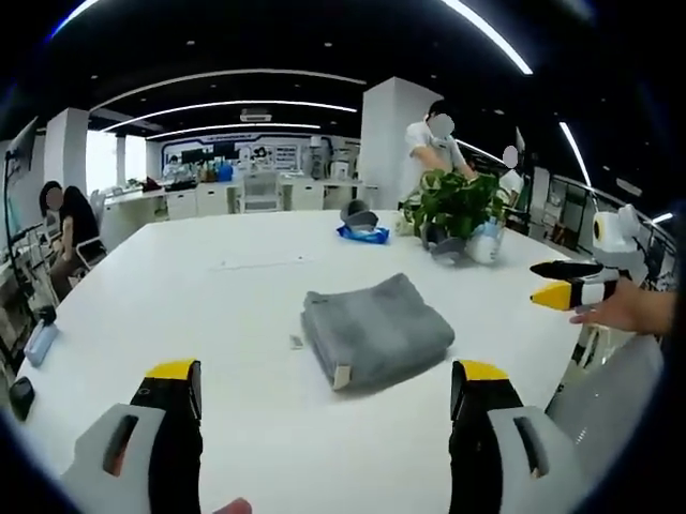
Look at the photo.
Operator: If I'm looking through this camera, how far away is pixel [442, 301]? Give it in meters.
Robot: It's 0.435 m away.
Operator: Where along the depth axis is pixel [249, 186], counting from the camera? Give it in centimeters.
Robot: The depth is 258.2 cm.
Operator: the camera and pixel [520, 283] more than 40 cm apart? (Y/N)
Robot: Y
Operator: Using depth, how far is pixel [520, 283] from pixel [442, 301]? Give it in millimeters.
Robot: 359 mm or so.
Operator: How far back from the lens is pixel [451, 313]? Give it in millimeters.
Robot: I'd estimate 395 mm.
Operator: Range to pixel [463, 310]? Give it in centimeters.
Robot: Maybe 40.4 cm.
